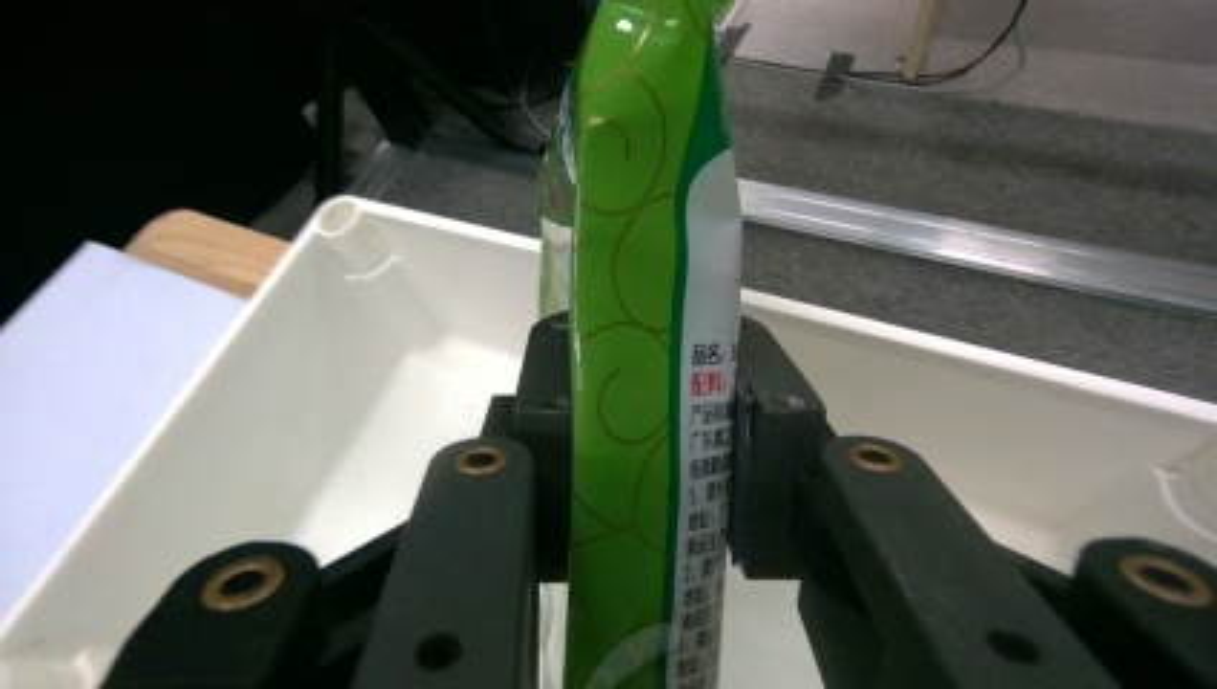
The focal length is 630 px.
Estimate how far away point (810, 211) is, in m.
1.129
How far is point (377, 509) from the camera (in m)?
0.259
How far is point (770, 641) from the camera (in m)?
0.205
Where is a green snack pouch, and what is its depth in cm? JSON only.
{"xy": [641, 193], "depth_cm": 7.2}
